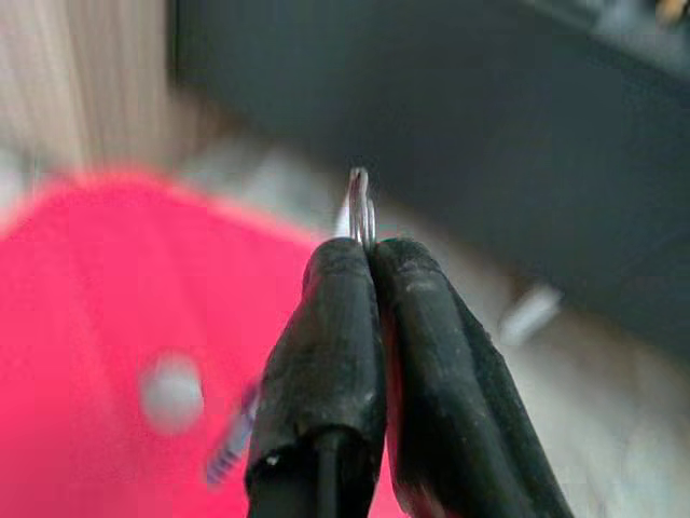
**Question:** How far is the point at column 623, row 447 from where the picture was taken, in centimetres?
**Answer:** Around 82cm.

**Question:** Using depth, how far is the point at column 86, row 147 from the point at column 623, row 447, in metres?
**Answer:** Around 1.09m.

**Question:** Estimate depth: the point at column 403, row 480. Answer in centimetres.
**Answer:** Around 6cm.

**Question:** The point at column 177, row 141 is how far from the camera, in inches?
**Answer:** Around 34in.

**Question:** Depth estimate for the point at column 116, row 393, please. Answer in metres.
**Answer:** Around 0.21m.

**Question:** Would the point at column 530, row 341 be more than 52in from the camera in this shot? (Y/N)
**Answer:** N.

